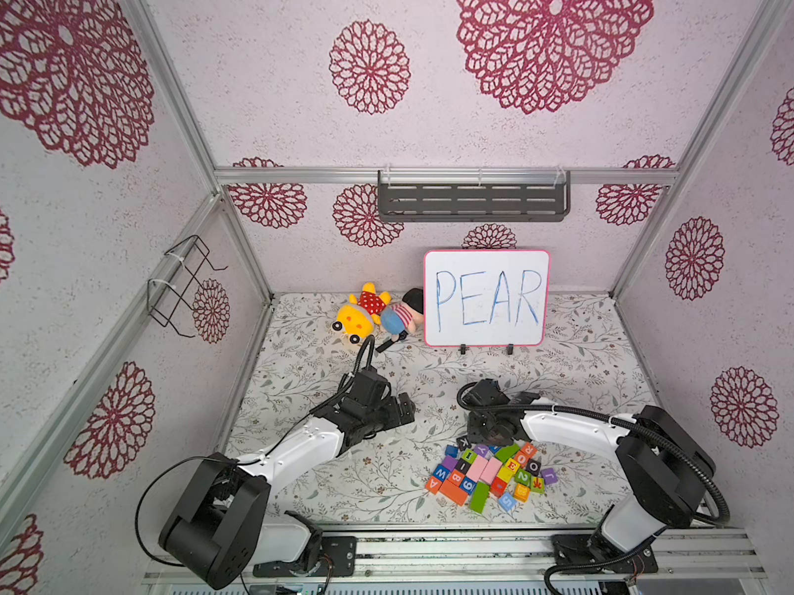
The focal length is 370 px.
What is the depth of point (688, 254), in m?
0.958
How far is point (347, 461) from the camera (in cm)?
88.5
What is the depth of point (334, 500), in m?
0.829
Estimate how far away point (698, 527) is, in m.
0.803
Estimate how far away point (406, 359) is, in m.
1.072
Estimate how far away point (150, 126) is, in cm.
75.2
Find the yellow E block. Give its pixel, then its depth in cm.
(506, 472), 84.6 cm
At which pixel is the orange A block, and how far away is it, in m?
(432, 484), 0.836 m
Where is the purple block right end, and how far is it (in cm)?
(550, 475), 85.1 cm
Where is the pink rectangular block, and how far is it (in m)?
(483, 469), 0.858 m
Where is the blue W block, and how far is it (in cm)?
(440, 472), 85.6 cm
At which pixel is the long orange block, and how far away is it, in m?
(451, 491), 0.834 m
